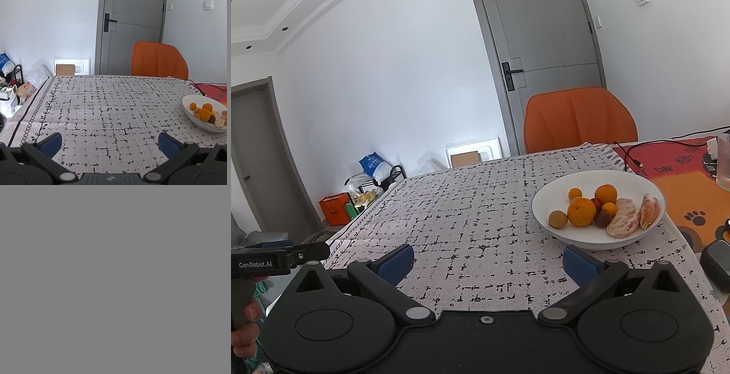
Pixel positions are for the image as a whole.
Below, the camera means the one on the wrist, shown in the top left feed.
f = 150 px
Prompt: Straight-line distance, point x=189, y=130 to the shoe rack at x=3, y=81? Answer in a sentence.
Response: I'd say 203.0 centimeters.

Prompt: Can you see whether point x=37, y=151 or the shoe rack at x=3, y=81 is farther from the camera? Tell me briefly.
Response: Probably the shoe rack at x=3, y=81.

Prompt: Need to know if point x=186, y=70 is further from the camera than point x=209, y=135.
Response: yes

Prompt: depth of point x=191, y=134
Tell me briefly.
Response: Looks like 33.6 centimeters.

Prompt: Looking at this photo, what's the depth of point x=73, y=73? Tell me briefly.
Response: 179.5 centimeters, roughly.

